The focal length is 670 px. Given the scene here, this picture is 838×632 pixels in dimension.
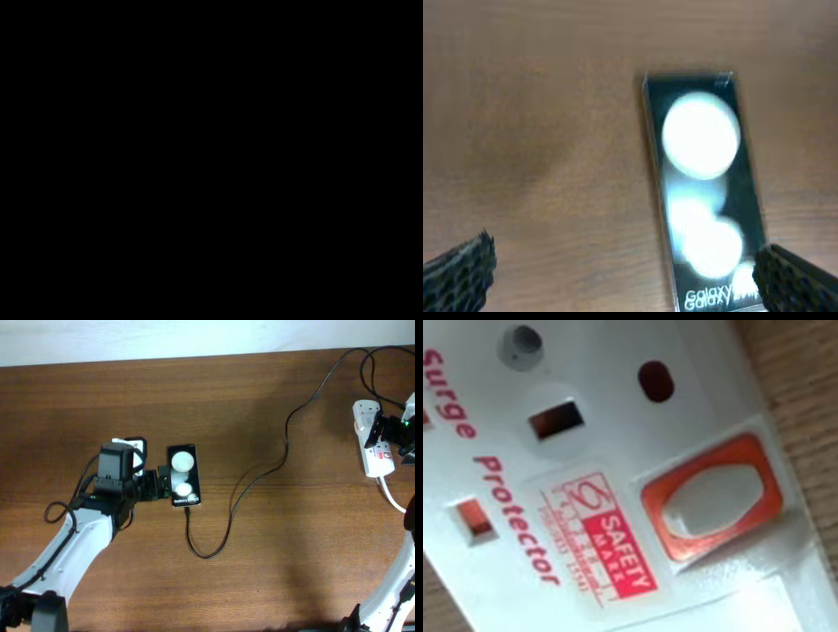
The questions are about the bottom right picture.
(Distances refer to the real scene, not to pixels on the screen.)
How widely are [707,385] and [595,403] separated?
1.8cm

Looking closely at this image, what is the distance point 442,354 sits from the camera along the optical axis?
10.2cm

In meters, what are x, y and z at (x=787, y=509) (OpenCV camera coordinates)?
(0.027, 0.005, 0.116)

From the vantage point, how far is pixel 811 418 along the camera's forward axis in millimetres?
129

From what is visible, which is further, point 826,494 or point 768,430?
point 826,494

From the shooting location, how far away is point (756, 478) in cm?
11.2

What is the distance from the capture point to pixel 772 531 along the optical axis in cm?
11.6

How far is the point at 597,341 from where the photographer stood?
0.328ft

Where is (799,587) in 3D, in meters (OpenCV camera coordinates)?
(0.030, 0.019, 0.120)

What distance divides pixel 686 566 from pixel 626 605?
13 mm

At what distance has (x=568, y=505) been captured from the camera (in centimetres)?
11.2

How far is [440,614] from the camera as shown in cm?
16.2

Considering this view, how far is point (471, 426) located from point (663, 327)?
0.035 m

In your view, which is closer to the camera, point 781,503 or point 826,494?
point 781,503

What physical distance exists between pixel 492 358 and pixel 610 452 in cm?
2.4

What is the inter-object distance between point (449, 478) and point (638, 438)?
0.033 m

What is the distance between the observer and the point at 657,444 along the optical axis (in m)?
0.107

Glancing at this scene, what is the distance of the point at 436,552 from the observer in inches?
4.76

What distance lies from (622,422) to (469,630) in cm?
8.3

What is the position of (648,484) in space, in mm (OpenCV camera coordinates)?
(3, 1, 110)
